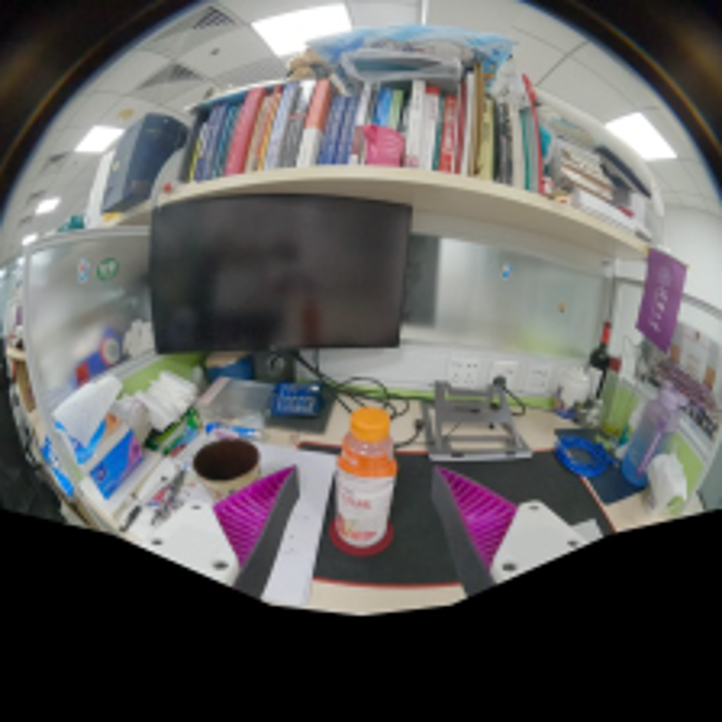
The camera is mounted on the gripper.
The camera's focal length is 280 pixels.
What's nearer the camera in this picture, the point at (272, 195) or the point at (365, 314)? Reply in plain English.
In the comparison between the point at (272, 195) and the point at (365, 314), the closer to the camera is the point at (272, 195).

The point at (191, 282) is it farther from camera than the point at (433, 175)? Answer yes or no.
yes

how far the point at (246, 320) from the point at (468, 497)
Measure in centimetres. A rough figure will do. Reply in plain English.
Going straight from the point at (246, 320) to the point at (468, 497) covers 53 centimetres.

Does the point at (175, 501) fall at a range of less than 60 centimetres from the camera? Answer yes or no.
yes

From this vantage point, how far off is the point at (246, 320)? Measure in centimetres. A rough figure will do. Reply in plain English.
The depth of the point at (246, 320) is 54 centimetres.

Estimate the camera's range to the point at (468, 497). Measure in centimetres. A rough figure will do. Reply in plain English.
The camera's distance to the point at (468, 497) comes out to 11 centimetres.

